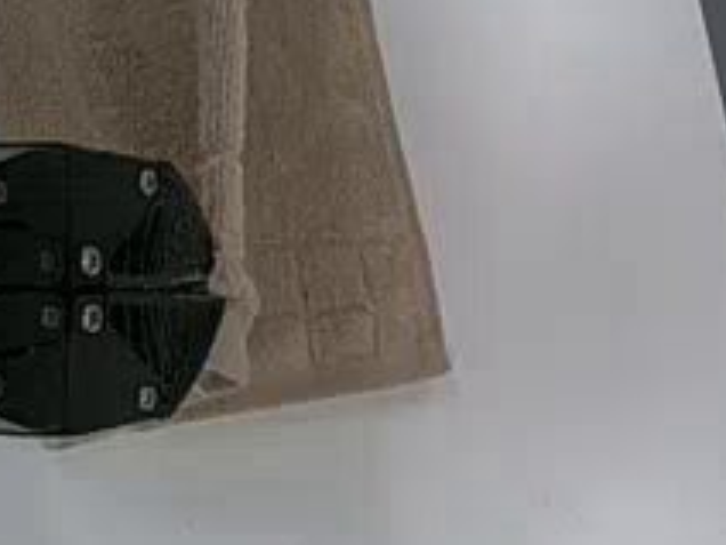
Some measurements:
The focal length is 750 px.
For this image, is the towel seen at (323, 169) less than 560 mm away from the camera?
A) Yes B) No
A) Yes
what is distance between the spot at pixel (631, 18) and the towel seen at (323, 169)
A) 223 mm B) 371 mm C) 618 mm
A) 223 mm
Checking: how far is the spot at pixel (635, 389) from my camera right now?
A) 359 mm B) 1399 mm C) 709 mm
A) 359 mm
Would you say the spot at pixel (419, 214) lies more than 200 mm from where the camera is?
A) Yes B) No
A) Yes
What is the depth value of the spot at pixel (580, 197)?
A) 384 mm B) 3396 mm C) 794 mm D) 1642 mm
A) 384 mm
